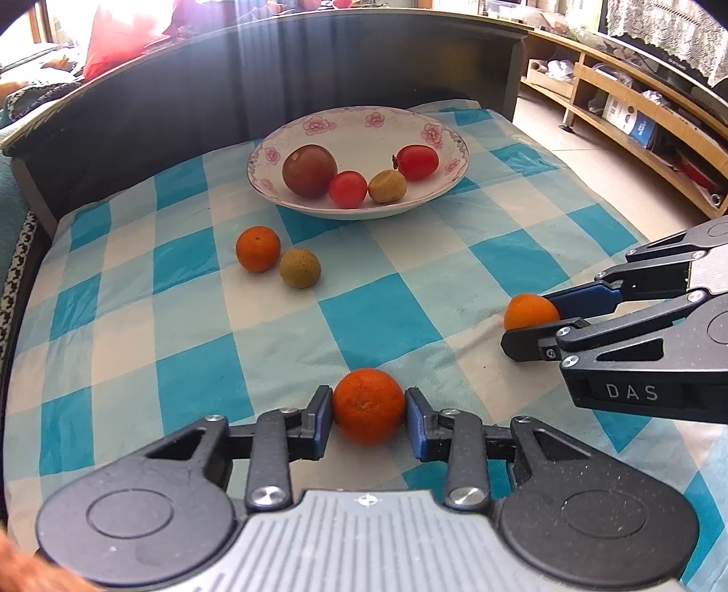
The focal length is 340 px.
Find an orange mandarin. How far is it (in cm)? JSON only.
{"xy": [369, 406], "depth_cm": 13.2}
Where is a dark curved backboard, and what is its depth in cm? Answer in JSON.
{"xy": [273, 87], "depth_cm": 27.5}
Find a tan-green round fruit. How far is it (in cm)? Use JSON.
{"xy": [299, 267], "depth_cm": 20.2}
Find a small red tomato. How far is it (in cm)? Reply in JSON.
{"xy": [347, 189], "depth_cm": 22.8}
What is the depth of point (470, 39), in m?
0.292
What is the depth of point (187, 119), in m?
0.262
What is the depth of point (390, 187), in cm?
23.2
